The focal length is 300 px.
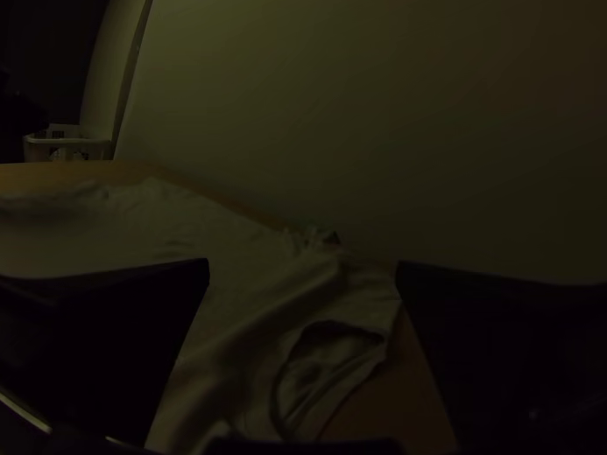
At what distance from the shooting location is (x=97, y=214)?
0.421m

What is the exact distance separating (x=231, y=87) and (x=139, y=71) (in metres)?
0.550

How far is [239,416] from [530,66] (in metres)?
0.649

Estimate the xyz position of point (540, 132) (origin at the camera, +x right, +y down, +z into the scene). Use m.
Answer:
(0.425, -0.154, 0.393)

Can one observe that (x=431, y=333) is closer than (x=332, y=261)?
Yes

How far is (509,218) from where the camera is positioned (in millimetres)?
457

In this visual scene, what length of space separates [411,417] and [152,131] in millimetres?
1029

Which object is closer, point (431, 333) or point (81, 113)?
point (431, 333)

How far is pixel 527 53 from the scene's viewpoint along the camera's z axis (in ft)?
1.194

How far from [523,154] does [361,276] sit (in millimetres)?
362

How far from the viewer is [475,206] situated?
486 mm

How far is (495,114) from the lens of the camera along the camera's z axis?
42.9 cm

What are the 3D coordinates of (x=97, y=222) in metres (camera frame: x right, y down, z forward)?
(-0.324, 0.002, 0.396)

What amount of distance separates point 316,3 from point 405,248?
1.864 ft

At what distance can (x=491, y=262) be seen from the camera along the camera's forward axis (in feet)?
1.602

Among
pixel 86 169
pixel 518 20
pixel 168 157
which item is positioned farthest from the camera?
pixel 168 157

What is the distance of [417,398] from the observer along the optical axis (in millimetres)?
241

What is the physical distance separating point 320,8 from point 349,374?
0.679m

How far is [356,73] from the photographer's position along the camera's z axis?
53.6cm

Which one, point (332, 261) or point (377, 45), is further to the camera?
point (377, 45)

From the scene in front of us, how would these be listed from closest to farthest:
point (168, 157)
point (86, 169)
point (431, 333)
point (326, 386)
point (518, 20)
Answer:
point (431, 333)
point (326, 386)
point (518, 20)
point (86, 169)
point (168, 157)

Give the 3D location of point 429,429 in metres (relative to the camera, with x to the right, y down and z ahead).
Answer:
(0.109, 0.183, 0.205)

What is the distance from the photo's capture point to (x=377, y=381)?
259 millimetres
